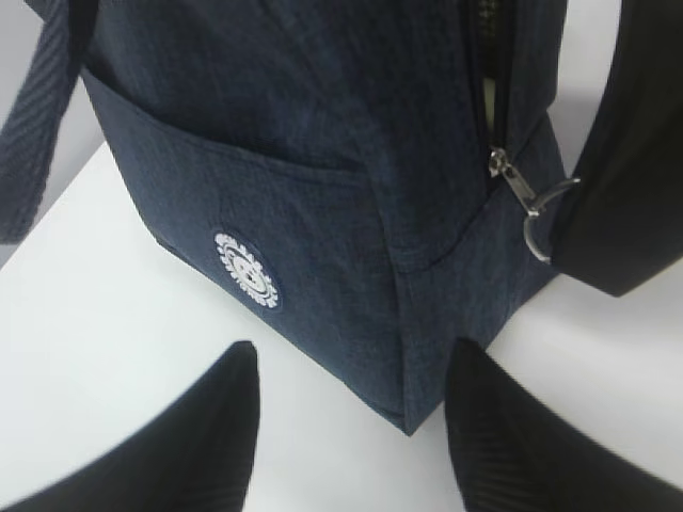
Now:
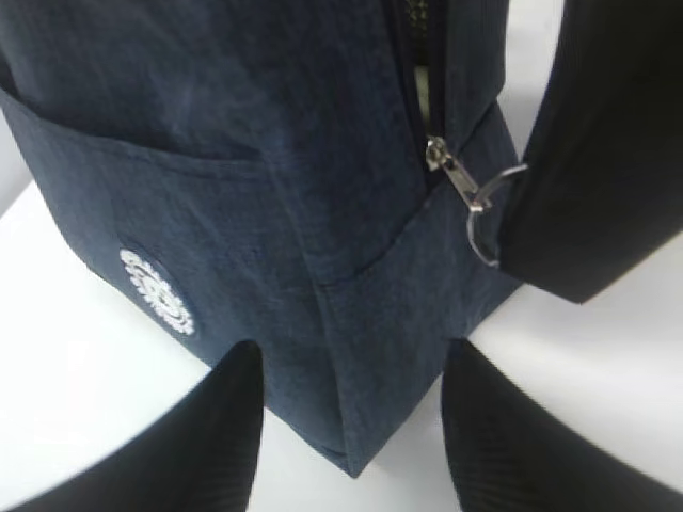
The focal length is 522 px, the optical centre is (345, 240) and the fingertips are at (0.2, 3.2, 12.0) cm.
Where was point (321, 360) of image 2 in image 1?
[391, 335]
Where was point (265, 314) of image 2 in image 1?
[348, 294]
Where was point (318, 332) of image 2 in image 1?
[393, 312]
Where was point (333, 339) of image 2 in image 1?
[406, 318]
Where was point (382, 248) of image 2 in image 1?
[452, 243]
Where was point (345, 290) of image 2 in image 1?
[421, 278]
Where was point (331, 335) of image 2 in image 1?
[405, 315]
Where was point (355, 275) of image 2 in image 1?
[430, 266]
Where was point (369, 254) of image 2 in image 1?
[442, 249]
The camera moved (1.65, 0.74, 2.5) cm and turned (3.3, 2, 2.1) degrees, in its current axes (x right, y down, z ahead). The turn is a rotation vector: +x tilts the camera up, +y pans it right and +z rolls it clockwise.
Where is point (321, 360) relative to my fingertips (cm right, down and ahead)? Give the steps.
In image 1: (391, 335)
Lens distortion: small
With the camera's turn undone = (391, 335) rotated by (-3.3, -2, -2.1) degrees = (377, 365)
Parallax in x = 377 − 321 = 56 px
Pixels from centre = 377 − 345 = 32 px
Depth = (focal length × move right − pixels from centre × move ahead) ÷ parallax = (522 × 1.65 − 32 × 2.5) ÷ 56 = (861.3 − 80) ÷ 56 = 781.3 ÷ 56 = 14.0 cm
Right of the camera = (x − centre x) × depth ÷ focal length = (321 − 345) × 14.0 ÷ 522 = -0.6 cm
Down from the camera = (y − centre y) × depth ÷ focal length = (360 − 240) × 14.0 ÷ 522 = 3.2 cm
From the fingertips = (right, down, depth) − fingertips = (-0.6, 3.2, 14.0) − (0.2, 3.2, 12.0) = (-0.8, 0.0, 2.0) cm
Between the fingers? no
